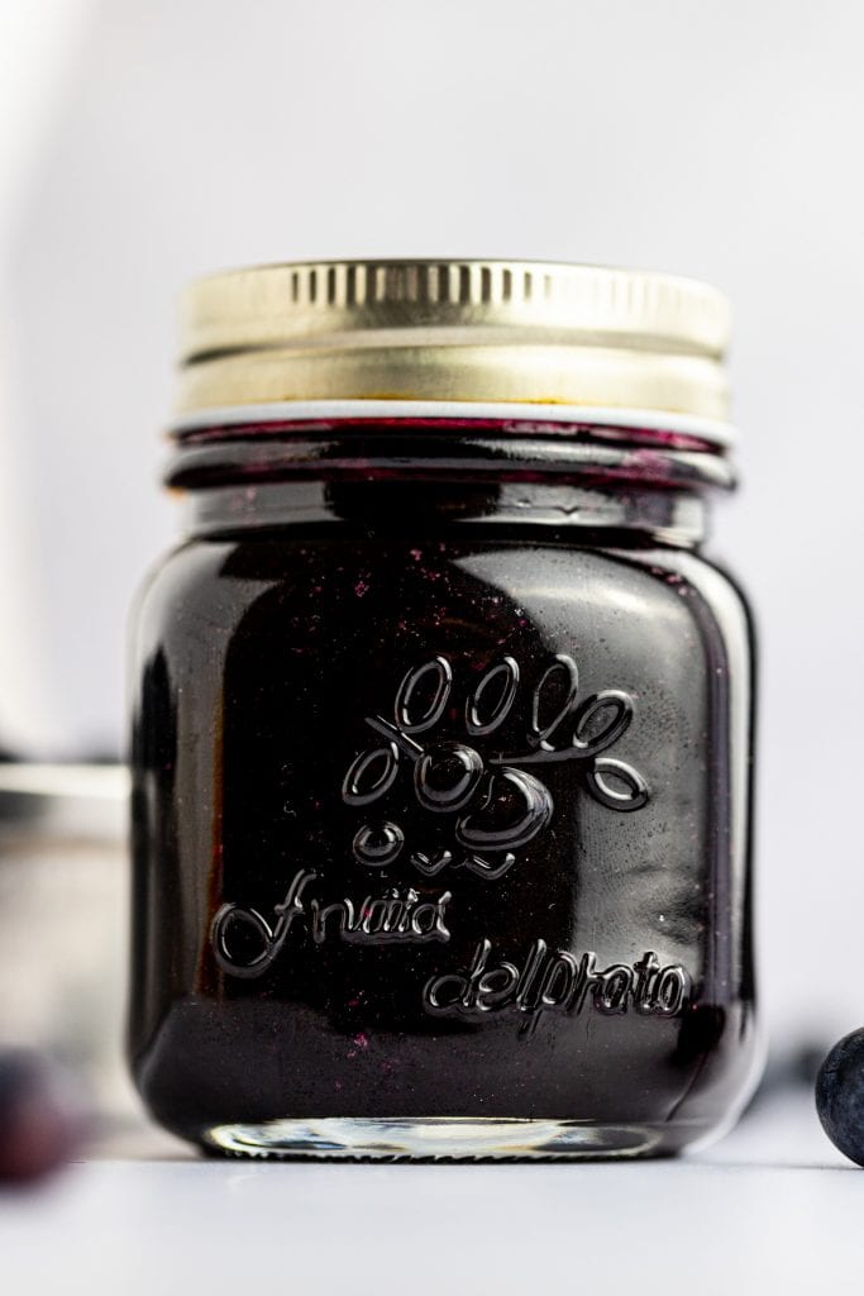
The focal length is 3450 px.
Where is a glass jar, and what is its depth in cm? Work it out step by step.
Location: (442, 722)
Endpoints: (435, 1156), (462, 262)
Size in the image = sqrt((462 - 435)^2 + (1156 - 262)^2) = 894 px
True size: about 9.2 cm
Depth = focal length * true size / size in the image = 3450 * 9.2 / 894 = 35.5 cm
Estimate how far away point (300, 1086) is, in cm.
35.1
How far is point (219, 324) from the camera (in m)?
0.367
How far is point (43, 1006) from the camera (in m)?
0.429
